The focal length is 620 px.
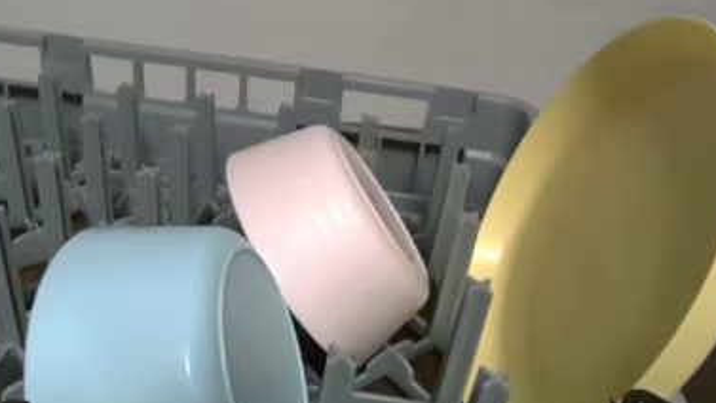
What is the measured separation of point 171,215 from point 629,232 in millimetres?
260

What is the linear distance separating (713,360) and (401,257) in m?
0.237

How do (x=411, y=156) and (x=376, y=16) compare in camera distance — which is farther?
(x=376, y=16)

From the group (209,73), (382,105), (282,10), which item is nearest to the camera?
(209,73)

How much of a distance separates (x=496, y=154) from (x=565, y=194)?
12.8 centimetres

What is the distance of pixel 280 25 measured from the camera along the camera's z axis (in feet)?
1.870

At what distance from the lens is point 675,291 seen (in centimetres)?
21.9

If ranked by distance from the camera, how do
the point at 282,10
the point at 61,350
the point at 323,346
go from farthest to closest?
the point at 282,10 → the point at 323,346 → the point at 61,350

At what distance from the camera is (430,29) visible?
57.9cm

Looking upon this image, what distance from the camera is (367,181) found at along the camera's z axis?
0.998 feet

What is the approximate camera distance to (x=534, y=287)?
32.0cm

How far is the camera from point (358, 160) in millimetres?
308

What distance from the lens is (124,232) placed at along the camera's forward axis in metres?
0.195

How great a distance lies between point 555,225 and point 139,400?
23.3 cm

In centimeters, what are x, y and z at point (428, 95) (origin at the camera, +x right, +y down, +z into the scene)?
(4.8, -7.3, 43.6)

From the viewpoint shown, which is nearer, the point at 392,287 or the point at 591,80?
the point at 392,287

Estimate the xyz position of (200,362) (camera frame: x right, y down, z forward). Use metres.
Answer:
(-0.042, 0.043, 0.161)

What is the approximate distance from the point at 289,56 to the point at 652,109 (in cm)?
37.9

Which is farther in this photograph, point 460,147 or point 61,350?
point 460,147

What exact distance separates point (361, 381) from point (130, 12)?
0.422 m

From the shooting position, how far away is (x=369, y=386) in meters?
0.310

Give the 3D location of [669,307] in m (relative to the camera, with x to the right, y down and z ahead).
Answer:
(0.107, 0.036, 0.218)

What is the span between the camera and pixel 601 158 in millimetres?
304
